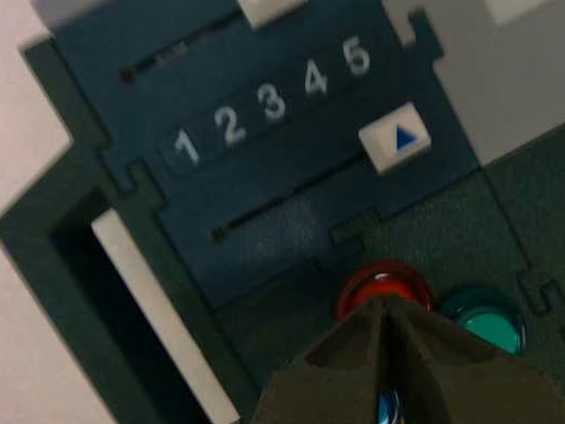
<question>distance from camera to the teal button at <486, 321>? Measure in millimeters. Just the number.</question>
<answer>140</answer>
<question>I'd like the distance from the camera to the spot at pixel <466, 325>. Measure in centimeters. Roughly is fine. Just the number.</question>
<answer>14</answer>
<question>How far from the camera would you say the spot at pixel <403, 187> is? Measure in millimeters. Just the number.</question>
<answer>147</answer>
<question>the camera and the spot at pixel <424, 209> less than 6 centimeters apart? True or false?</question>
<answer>False.</answer>
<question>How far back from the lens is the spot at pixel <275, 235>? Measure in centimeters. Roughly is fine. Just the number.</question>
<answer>15</answer>
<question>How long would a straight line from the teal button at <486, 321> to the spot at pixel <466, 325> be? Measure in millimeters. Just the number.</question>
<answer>7</answer>
